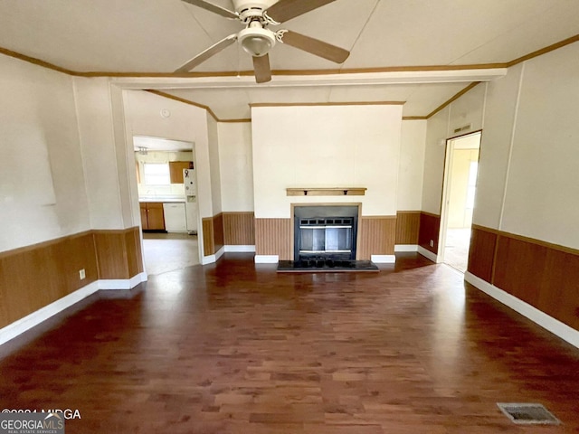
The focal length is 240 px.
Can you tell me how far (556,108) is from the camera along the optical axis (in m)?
2.37

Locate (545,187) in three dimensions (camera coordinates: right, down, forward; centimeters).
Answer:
(258, -30, 246)

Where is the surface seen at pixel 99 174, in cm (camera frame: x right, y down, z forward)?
(-247, -56, 315)

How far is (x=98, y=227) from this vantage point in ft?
10.7

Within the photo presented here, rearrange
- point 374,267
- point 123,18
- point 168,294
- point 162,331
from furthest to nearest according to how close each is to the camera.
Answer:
point 374,267
point 168,294
point 162,331
point 123,18

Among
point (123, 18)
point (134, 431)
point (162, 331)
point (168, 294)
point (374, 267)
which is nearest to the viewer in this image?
point (134, 431)

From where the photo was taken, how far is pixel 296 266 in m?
4.07

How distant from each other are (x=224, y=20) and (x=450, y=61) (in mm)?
2434

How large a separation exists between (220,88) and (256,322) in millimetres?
2951

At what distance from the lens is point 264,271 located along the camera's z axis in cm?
399

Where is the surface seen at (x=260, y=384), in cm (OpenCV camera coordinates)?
(-21, 122, 177)

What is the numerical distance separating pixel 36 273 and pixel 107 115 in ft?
6.49

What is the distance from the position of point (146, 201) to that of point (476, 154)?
937cm

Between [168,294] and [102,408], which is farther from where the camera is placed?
[168,294]

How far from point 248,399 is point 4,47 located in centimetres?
374

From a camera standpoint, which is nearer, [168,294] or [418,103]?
[168,294]

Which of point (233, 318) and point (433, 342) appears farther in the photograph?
point (233, 318)

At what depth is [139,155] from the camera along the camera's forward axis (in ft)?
23.5

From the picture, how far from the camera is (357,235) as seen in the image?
432cm

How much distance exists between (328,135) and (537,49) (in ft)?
8.21

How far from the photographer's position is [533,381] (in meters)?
1.80

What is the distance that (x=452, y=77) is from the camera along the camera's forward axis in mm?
2869

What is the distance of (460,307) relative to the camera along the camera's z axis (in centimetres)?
284
